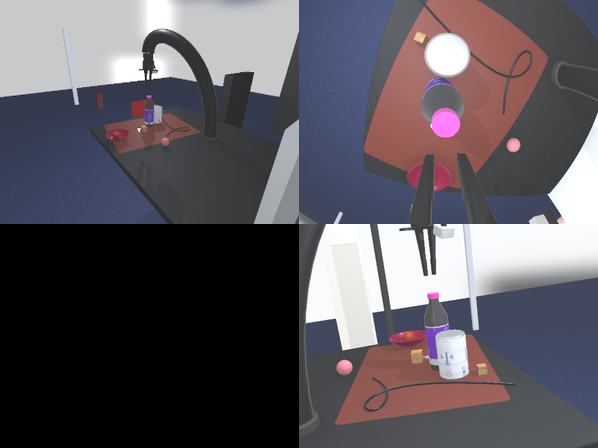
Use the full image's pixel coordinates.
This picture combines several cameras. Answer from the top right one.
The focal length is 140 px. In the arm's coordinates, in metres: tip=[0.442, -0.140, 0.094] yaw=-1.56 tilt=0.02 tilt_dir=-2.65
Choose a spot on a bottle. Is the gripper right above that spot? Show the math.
Bottle: pixel (440, 99)
Going straight down, the gripper lands at: (442, 132)
Offset right in the picture ~ -0.001 m
Offset up in the picture ~ 0.028 m
Picture right, in the arm's axes = (cos(yaw), sin(yaw)) = (cos(-1.56), sin(-1.56)) = (0.011, -1.000)
Picture up, in the arm's axes = (-sin(yaw), cos(yaw)) = (1.000, 0.011)
Move = offset right * picture right + offset up * picture up = -0.001 * (0.011, -1.000) + 0.028 * (1.000, 0.011) = (0.028, 0.001) m
Goal = tip + move = (0.442, -0.140) + (0.028, 0.001) = (0.470, -0.139) m
Distance to move = sqrt(0.028**2 + 0.001**2) = 0.028 m
Lined up (within 0.02 m)? 0.028 >= 0.02, so no
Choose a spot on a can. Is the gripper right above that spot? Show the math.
Can: pixel (447, 54)
Going straight down, the gripper lands at: (442, 132)
Offset right in the picture ~ 0.014 m
Offset up in the picture ~ 0.086 m
Picture right, in the arm's axes = (cos(yaw), sin(yaw)) = (cos(-1.56), sin(-1.56)) = (0.011, -1.000)
Picture up, in the arm's axes = (-sin(yaw), cos(yaw)) = (1.000, 0.011)
Move = offset right * picture right + offset up * picture up = 0.014 * (0.011, -1.000) + 0.086 * (1.000, 0.011) = (0.086, -0.013) m
Goal = tip + move = (0.442, -0.140) + (0.086, -0.013) = (0.528, -0.153) m
Distance to move = sqrt(0.086**2 + (-0.013)**2) = 0.087 m
Lined up (within 0.02 m)? 0.087 >= 0.02, so no
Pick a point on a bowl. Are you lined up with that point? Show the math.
Bowl: pixel (439, 175)
Going straight down, the gripper lands at: (442, 132)
Offset right in the picture ~ -0.001 m
Offset up in the picture ~ -0.261 m
Picture right, in the arm's axes = (cos(yaw), sin(yaw)) = (cos(-1.56), sin(-1.56)) = (0.011, -1.000)
Picture up, in the arm's axes = (-sin(yaw), cos(yaw)) = (1.000, 0.011)
Move = offset right * picture right + offset up * picture up = -0.001 * (0.011, -1.000) + (-0.261) * (1.000, 0.011) = (-0.261, -0.002) m
Goal = tip + move = (0.442, -0.140) + (-0.261, -0.002) = (0.181, -0.142) m
Distance to move = sqrt((-0.261)**2 + (-0.002)**2) = 0.261 m
Lined up (within 0.02 m)? 0.261 >= 0.02, so no
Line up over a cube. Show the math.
Cube: pixel (420, 37)
Going straight down, the gripper lands at: (442, 132)
Offset right in the picture ~ -0.037 m
Offset up in the picture ~ 0.132 m
Picture right, in the arm's axes = (cos(yaw), sin(yaw)) = (cos(-1.56), sin(-1.56)) = (0.011, -1.000)
Picture up, in the arm's axes = (-sin(yaw), cos(yaw)) = (1.000, 0.011)
Move = offset right * picture right + offset up * picture up = -0.037 * (0.011, -1.000) + 0.132 * (1.000, 0.011) = (0.132, 0.038) m
Goal = tip + move = (0.442, -0.140) + (0.132, 0.038) = (0.574, -0.102) m
Distance to move = sqrt(0.132**2 + 0.038**2) = 0.137 m
Lined up already (within 0.02 m)? 0.137 >= 0.02, so no
